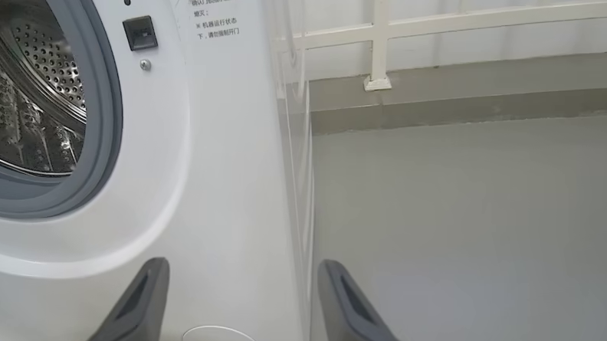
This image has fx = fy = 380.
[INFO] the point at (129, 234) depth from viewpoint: 14.5 in.
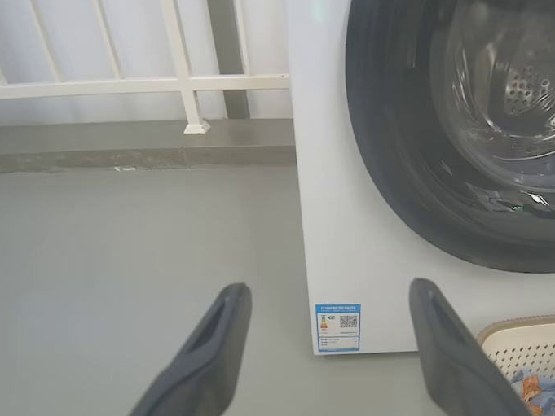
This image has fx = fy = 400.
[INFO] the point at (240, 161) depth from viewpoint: 47.8 in.
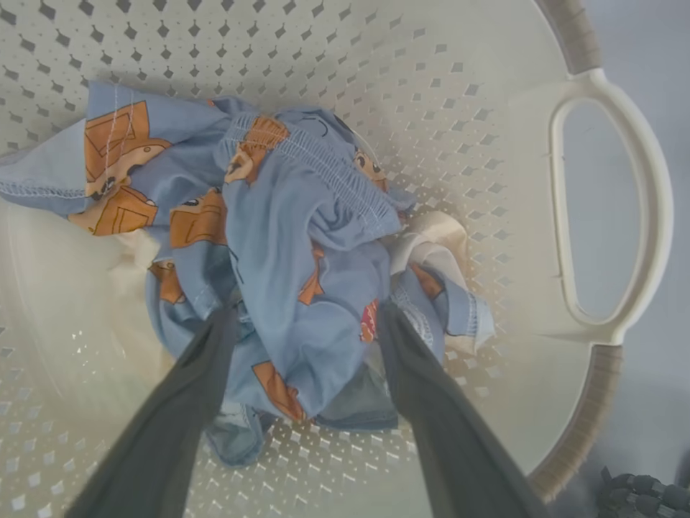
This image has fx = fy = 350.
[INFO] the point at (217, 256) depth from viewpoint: 5.2 in.
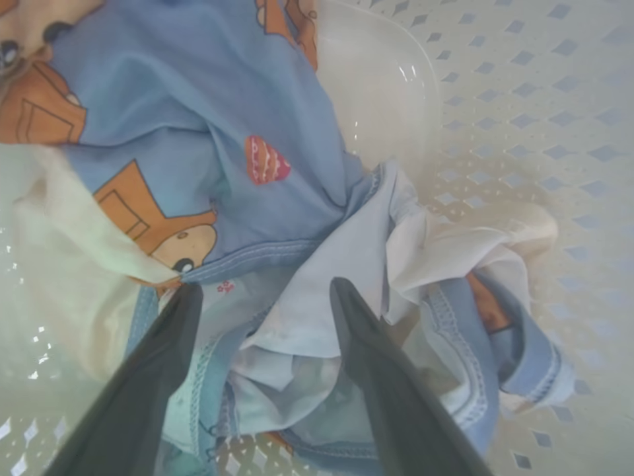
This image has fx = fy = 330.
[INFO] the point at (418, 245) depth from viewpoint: 4.2 in.
